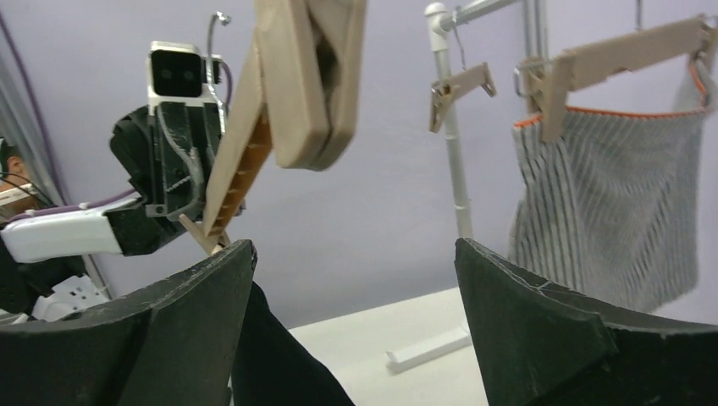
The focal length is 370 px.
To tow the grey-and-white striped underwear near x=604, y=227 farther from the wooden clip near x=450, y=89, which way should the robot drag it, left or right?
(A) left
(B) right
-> B
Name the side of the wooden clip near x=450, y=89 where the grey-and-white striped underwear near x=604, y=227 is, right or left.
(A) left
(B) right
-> B
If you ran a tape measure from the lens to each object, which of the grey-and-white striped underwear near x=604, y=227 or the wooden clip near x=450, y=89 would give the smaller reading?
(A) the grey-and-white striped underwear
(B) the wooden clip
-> A
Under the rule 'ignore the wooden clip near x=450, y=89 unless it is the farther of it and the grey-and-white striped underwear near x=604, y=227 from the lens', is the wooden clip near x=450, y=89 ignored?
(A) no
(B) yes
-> A
